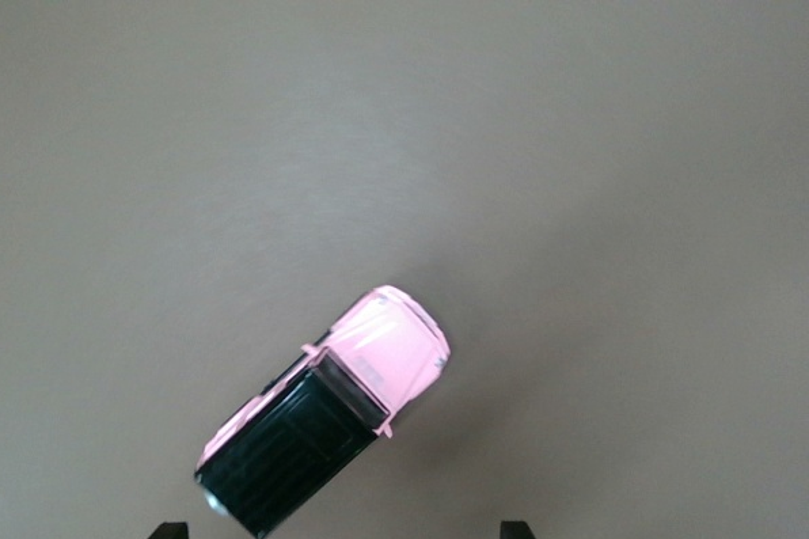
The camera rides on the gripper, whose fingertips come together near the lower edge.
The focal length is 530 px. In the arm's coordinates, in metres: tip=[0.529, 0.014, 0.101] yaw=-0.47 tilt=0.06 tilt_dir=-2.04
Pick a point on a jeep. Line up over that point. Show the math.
Jeep: at (327, 414)
Going straight down, the gripper lands at: (354, 456)
Gap right in the image: about -0.011 m
Gap up in the image: about 0.018 m
Image right, in the arm's axes = (cos(yaw), sin(yaw)) = (cos(-0.47), sin(-0.47)) = (0.892, -0.453)
Image up, in the arm's axes = (-sin(yaw), cos(yaw)) = (0.453, 0.892)
Move = gap right * image right + gap up * image up = -0.011 * (0.892, -0.453) + 0.018 * (0.453, 0.892) = (-0.002, 0.021) m
New position = tip + move = (0.529, 0.014) + (-0.002, 0.021) = (0.527, 0.035) m
Length of the move = sqrt((-0.002)^2 + 0.021^2) = 0.021 m
Already lined up (within 0.02 m)? 0.021 >= 0.02, so no
